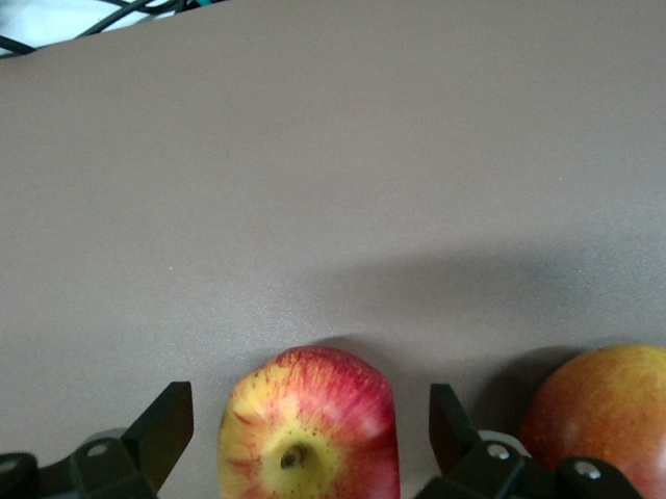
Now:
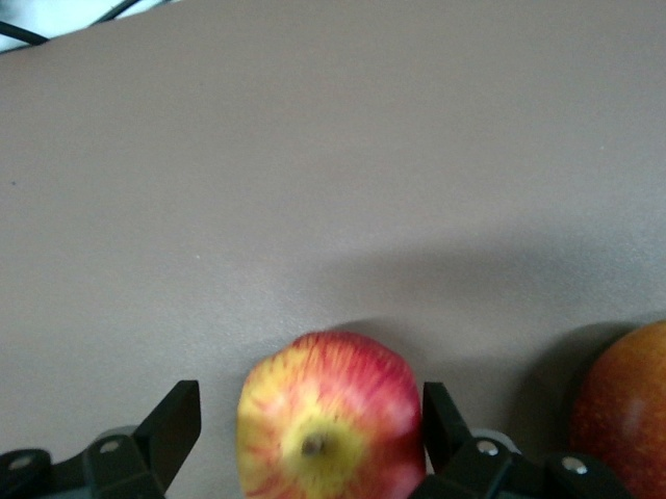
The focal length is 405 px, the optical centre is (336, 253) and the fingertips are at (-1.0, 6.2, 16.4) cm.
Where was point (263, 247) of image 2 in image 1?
[236, 262]
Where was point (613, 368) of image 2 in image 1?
[553, 392]
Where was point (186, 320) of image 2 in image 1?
[157, 330]
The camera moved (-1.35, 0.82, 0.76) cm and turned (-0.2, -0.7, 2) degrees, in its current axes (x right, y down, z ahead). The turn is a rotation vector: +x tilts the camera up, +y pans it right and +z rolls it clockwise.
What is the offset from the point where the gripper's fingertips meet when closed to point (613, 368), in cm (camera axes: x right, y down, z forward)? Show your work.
Match in image 1: (553, 392)
Lens distortion: small
Corrected for the turn = (553, 392) rotated by (0.2, 0.7, -2) degrees = (564, 384)
Parallax in x = 564 - 613 = -49 px
Pixels from centre = 564 - 336 = 228 px
Depth = (focal length · move right - pixels from centre · move ahead) / parallax = (405 · (-1.35) - 228 · 0.76) / (-49) = (-546.75 - 173.28) / (-49) = -720.03 / (-49) = 14.7 cm
Right of the camera = (x - centre x) · depth / focal length = (613 - 336) · 14.7 / 405 = 10.1 cm
Down from the camera = (y - centre y) · depth / focal length = (368 - 253) · 14.7 / 405 = 4.2 cm
From the fingertips = (right, down, depth) - fingertips = (10.1, 4.2, 14.7) - (-1.0, 6.2, 16.4) = (11.1, -2.0, -1.7) cm
Would the fingertips close on that exact spot? no
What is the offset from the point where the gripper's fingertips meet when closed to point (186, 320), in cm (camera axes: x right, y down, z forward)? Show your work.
Match in image 1: (157, 330)
Lens distortion: small
Corrected for the turn = (157, 330) rotated by (0.2, 0.7, -2) degrees = (166, 334)
Parallax in x = 166 - 186 = -20 px
Pixels from centre = 166 - 336 = -170 px
Depth = (focal length · move right - pixels from centre · move ahead) / parallax = (405 · (-1.35) - (-170) · 0.76) / (-20) = (-546.75 - (-129.2)) / (-20) = -417.55 / (-20) = 20.9 cm
Right of the camera = (x - centre x) · depth / focal length = (186 - 336) · 20.9 / 405 = -7.7 cm
Down from the camera = (y - centre y) · depth / focal length = (320 - 253) · 20.9 / 405 = 3.5 cm
From the fingertips = (right, down, depth) - fingertips = (-7.7, 3.5, 20.9) - (-1.0, 6.2, 16.4) = (-6.7, -2.7, 4.5) cm
Would the fingertips close on that exact spot? no
